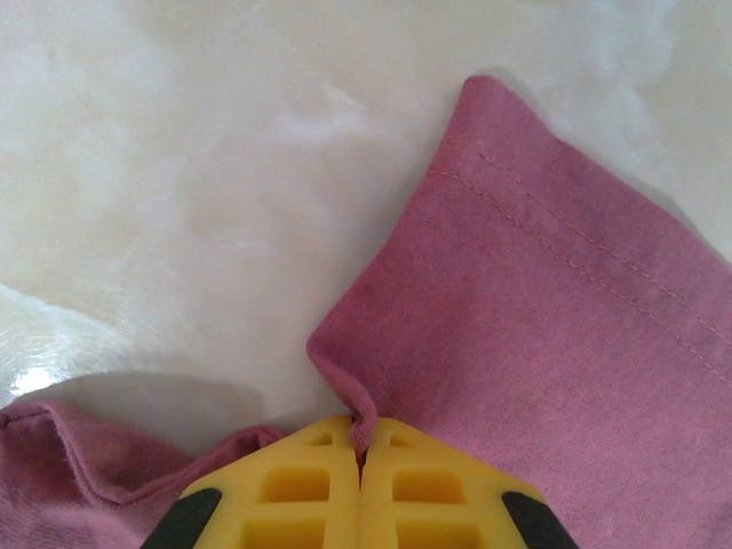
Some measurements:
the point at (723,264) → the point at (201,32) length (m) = 0.119
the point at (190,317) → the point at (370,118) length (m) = 0.054
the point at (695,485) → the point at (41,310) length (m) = 0.152
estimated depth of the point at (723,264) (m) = 0.099
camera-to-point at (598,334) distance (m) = 0.097
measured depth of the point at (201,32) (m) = 0.082
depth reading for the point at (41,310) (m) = 0.088
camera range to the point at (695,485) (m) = 0.107
